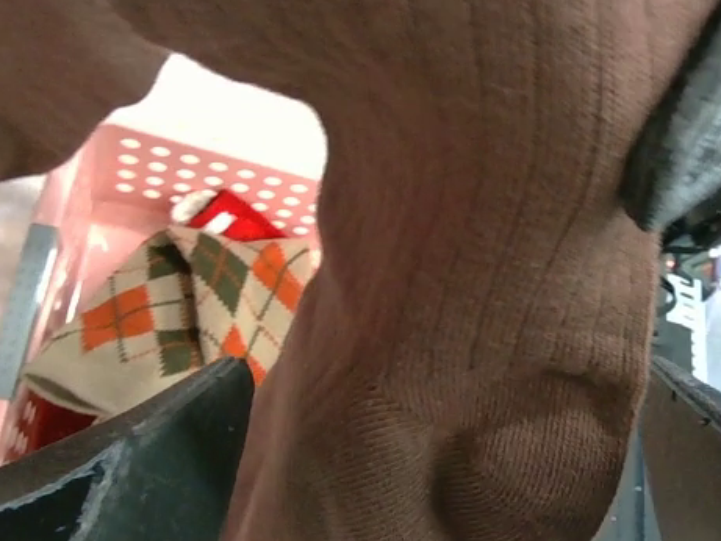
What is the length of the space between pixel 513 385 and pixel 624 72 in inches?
1.94

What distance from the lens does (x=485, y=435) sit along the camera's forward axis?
0.104 m

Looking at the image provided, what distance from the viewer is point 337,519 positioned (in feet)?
0.375

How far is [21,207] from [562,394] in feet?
1.259

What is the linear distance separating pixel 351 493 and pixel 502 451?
2.7 centimetres

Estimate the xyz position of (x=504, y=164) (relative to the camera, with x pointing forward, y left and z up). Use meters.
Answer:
(0.079, -0.017, 0.012)

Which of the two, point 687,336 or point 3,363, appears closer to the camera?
point 3,363

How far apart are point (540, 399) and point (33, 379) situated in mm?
268

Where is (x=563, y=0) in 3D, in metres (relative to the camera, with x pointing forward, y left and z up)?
(0.067, -0.021, 0.027)

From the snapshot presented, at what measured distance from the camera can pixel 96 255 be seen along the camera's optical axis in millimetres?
408

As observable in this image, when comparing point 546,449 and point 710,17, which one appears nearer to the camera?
point 710,17

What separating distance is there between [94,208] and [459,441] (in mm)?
354

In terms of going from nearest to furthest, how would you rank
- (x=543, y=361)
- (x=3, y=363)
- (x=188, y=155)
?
(x=543, y=361) → (x=3, y=363) → (x=188, y=155)

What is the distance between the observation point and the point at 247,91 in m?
0.483

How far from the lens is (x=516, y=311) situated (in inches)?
3.59

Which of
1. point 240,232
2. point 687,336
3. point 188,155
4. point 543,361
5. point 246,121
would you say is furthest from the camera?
point 687,336

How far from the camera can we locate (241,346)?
0.348m

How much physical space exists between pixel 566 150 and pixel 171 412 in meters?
0.075

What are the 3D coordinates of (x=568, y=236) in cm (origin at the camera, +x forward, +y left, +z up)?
(8.2, -2.6, 0.4)

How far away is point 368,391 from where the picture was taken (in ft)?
0.349

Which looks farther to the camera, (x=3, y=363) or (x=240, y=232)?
(x=240, y=232)

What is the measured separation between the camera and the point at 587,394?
3.84 inches

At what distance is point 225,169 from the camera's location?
0.381 metres
